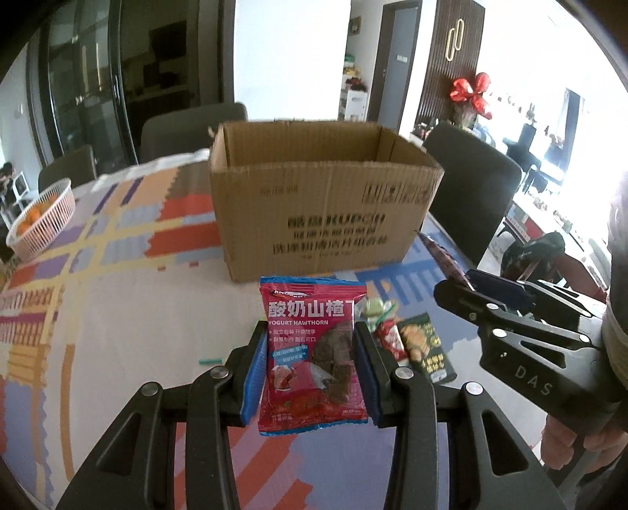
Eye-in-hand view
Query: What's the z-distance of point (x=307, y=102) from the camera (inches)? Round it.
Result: 45 in.
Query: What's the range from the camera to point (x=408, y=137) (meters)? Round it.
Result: 2.12 m.
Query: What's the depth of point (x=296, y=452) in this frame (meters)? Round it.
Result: 0.17 m.
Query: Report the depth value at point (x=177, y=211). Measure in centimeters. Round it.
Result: 38 cm.
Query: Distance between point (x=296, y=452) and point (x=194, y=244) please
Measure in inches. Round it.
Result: 12 in.
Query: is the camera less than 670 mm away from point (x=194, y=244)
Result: Yes.
